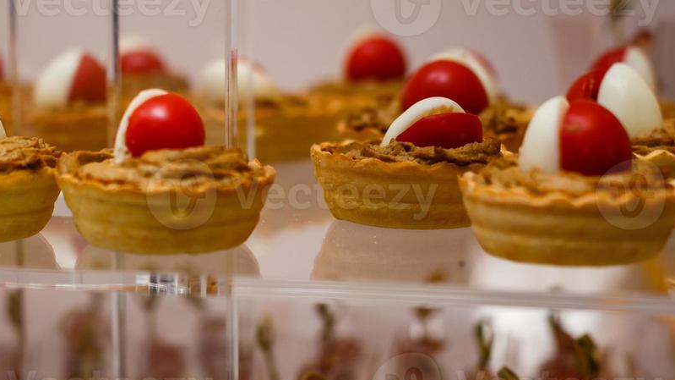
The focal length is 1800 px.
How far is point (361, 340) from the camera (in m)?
0.662
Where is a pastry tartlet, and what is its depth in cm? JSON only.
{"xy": [570, 195], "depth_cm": 44.6}
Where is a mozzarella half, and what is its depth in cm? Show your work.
Location: (417, 114)
Opposite edges: (383, 135), (451, 100)
Size in the image = sqrt((451 - 383)**2 + (135 - 100)**2) = 76 px
Real size ~ 2.2 cm
Distance from the camera = focal length * real size / size in the image = 1800 * 2.2 / 76 = 52.1 cm
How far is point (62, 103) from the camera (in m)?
0.654
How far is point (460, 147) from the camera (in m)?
0.493
